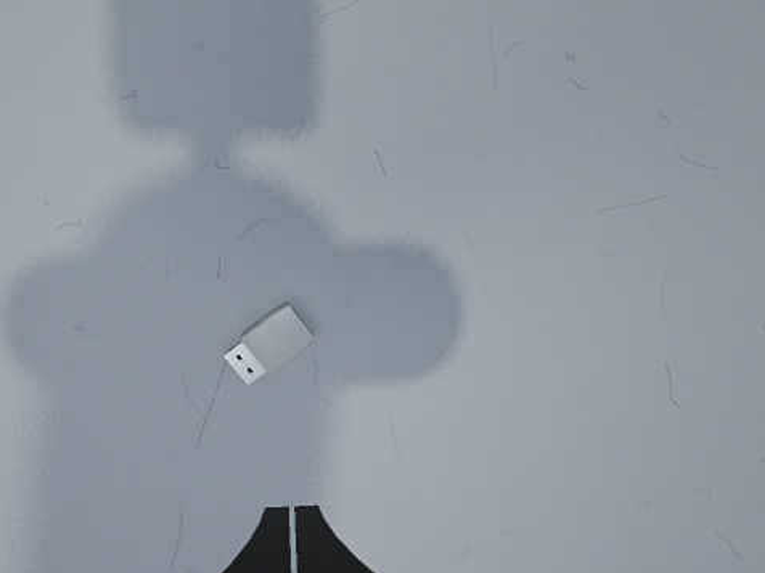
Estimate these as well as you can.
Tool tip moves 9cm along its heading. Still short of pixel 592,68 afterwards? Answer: Yep
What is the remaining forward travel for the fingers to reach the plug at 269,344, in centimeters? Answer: Around 11.0cm forward.
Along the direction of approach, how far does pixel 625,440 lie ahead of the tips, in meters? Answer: About 0.121m, forward only.
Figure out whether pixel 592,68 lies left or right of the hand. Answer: Easy: right.
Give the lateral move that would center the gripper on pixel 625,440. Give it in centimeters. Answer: It comes to 13.3cm to the right.
